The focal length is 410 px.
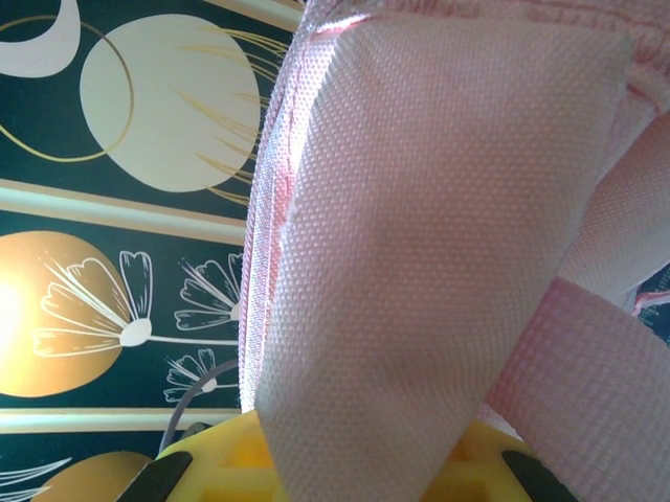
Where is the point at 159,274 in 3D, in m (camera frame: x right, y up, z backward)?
(-0.280, -0.031, -0.660)

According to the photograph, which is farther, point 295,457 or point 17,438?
point 17,438

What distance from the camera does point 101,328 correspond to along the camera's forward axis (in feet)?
2.124

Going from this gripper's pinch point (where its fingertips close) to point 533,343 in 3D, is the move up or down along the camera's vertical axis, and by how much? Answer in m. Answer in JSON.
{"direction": "up", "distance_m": 0.021}

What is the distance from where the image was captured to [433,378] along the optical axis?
5.7 cm

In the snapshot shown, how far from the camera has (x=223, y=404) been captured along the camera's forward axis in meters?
0.744

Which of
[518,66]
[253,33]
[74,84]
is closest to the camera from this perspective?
[518,66]

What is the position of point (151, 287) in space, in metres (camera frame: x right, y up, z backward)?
(-0.294, -0.051, -0.660)

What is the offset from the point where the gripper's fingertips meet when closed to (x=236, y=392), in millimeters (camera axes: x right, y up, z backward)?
(-181, -214, -654)

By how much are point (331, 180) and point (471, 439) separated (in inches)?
1.82

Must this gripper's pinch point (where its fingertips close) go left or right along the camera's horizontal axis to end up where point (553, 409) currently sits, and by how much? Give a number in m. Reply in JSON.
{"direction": "right", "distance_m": 0.029}

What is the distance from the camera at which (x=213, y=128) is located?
639 mm

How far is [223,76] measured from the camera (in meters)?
0.627

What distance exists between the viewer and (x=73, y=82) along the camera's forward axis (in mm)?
561

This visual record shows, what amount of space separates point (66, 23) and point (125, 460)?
26.98 inches

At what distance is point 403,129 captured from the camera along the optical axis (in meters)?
0.057

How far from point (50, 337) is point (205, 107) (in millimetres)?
423

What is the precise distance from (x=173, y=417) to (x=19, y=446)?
226 mm

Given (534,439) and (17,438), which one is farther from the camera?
(17,438)

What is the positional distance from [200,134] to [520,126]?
2.127 feet

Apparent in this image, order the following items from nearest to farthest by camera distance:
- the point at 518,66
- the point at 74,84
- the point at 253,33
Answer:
1. the point at 518,66
2. the point at 74,84
3. the point at 253,33

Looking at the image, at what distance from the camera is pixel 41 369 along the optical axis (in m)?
0.629

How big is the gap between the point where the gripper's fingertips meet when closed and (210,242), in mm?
622

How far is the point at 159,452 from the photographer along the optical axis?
0.729 meters

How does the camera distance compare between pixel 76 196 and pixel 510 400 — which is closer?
pixel 510 400

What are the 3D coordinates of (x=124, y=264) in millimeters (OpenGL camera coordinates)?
(-327, -13, -638)

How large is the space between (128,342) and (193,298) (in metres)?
0.123
